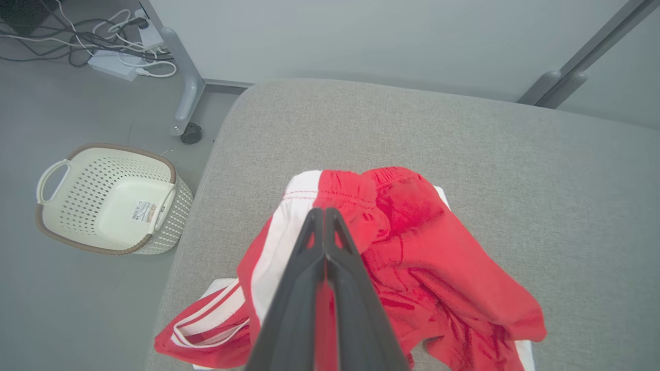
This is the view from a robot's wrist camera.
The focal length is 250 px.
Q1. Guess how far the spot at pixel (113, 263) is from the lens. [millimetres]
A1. 550 millimetres

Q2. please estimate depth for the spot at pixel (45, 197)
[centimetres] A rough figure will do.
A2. 49 centimetres

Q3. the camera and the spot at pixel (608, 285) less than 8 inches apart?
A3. No

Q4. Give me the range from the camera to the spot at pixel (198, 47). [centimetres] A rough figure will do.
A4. 64 centimetres

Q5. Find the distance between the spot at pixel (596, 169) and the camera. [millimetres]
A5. 359 millimetres

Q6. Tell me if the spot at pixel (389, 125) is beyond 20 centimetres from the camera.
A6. Yes

